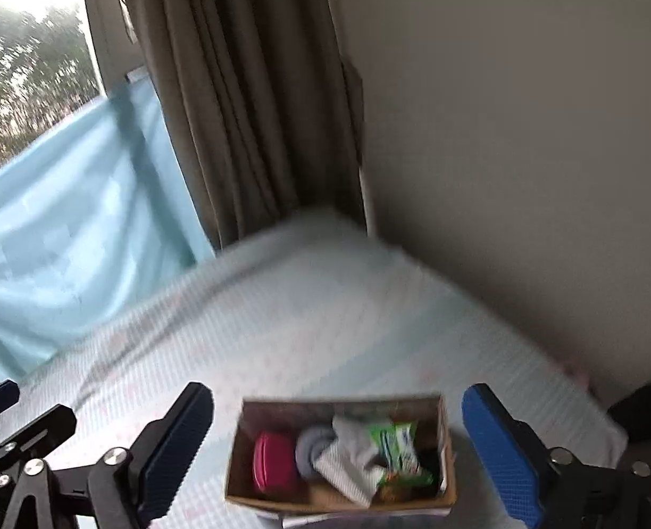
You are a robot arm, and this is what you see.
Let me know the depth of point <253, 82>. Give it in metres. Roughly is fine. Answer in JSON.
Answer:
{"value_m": 0.80}
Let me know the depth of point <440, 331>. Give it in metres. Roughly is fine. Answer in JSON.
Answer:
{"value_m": 0.61}
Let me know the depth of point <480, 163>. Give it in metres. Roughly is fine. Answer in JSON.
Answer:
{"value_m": 0.62}
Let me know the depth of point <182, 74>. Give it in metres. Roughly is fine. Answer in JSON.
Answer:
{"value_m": 0.67}
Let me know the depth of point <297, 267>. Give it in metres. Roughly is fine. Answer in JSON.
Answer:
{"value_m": 0.85}
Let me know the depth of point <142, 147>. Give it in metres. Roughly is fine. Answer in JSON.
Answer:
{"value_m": 0.87}
